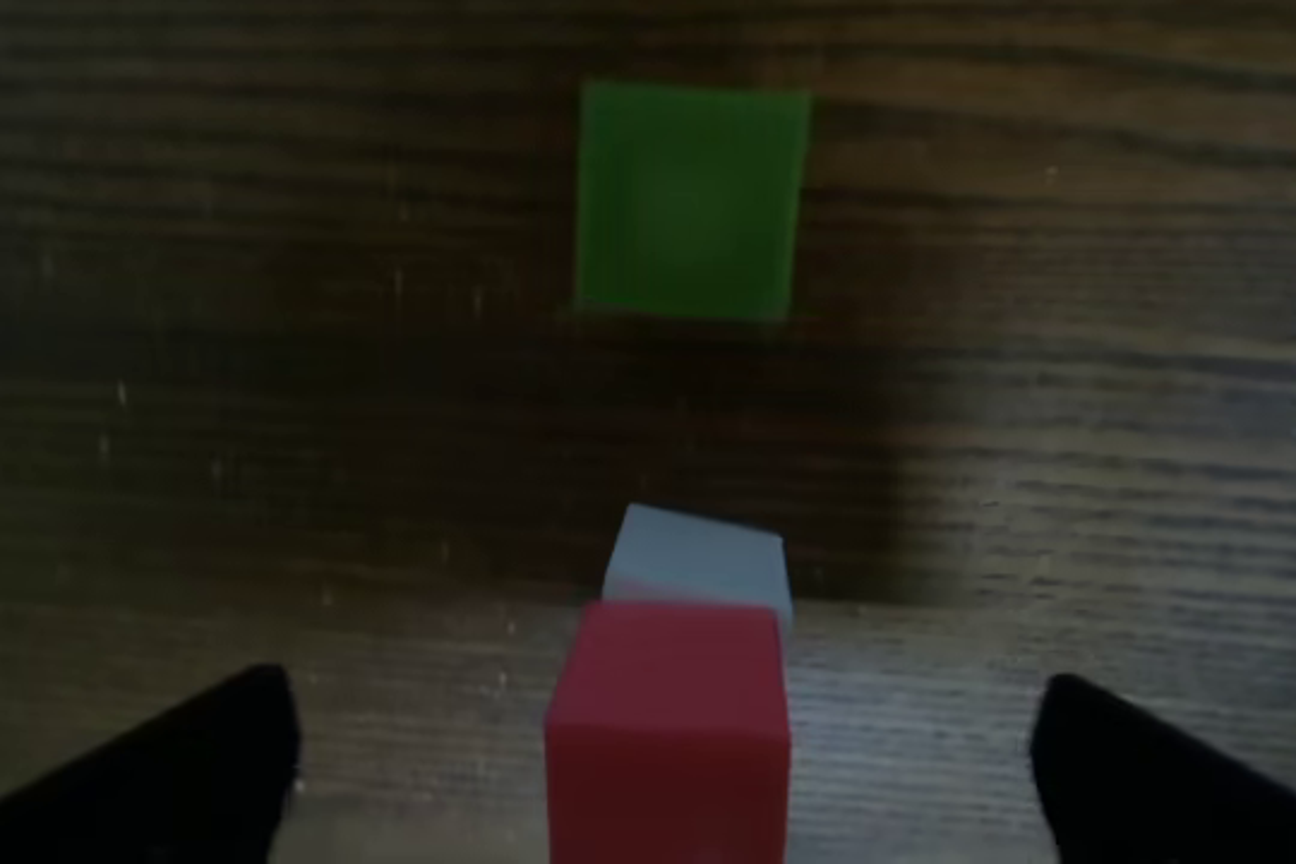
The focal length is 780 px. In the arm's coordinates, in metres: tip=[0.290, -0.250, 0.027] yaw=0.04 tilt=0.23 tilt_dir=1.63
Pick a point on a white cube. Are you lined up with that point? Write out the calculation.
White cube: at (697, 570)
Going straight down, the gripper lands at: (656, 721)
Offset right in the picture: about 0.005 m
Offset up in the picture: about 0.013 m
Picture right, in the arm's axes = (cos(yaw), sin(yaw)) = (cos(0.04), sin(0.04)) = (0.999, 0.040)
Picture up, in the arm's axes = (-sin(yaw), cos(yaw)) = (-0.040, 0.999)
Move = offset right * picture right + offset up * picture up = 0.005 * (0.999, 0.040) + 0.013 * (-0.040, 0.999) = (0.004, 0.013) m
Goal = tip + move = (0.290, -0.250) + (0.004, 0.013) = (0.294, -0.237) m
Distance to move = sqrt(0.004^2 + 0.013^2) = 0.014 m
Lined up (within 0.02 m)? 0.014 < 0.02, so yes
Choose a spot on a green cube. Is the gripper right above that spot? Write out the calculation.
Green cube: at (694, 198)
Going straight down, the gripper lands at: (656, 721)
Offset right in the picture: about 0.005 m
Offset up in the picture: about 0.063 m
Picture right, in the arm's axes = (cos(yaw), sin(yaw)) = (cos(0.04), sin(0.04)) = (0.999, 0.040)
Picture up, in the arm's axes = (-sin(yaw), cos(yaw)) = (-0.040, 0.999)
Move = offset right * picture right + offset up * picture up = 0.005 * (0.999, 0.040) + 0.063 * (-0.040, 0.999) = (0.002, 0.063) m
Goal = tip + move = (0.290, -0.250) + (0.002, 0.063) = (0.292, -0.187) m
Distance to move = sqrt(0.002^2 + 0.063^2) = 0.063 m
Lined up (within 0.02 m)? 0.063 >= 0.02, so no
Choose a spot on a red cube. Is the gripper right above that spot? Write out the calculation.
Red cube: at (668, 730)
Going straight down, the gripper lands at: (656, 721)
Offset right in the picture: about 0.002 m
Offset up in the picture: about 0.009 m
Picture right, in the arm's axes = (cos(yaw), sin(yaw)) = (cos(0.04), sin(0.04)) = (0.999, 0.040)
Picture up, in the arm's axes = (-sin(yaw), cos(yaw)) = (-0.040, 0.999)
Move = offset right * picture right + offset up * picture up = 0.002 * (0.999, 0.040) + 0.009 * (-0.040, 0.999) = (0.002, 0.009) m
Goal = tip + move = (0.290, -0.250) + (0.002, 0.009) = (0.292, -0.241) m
Distance to move = sqrt(0.002^2 + 0.009^2) = 0.009 m
Lined up (within 0.02 m)? 0.009 < 0.02, so yes
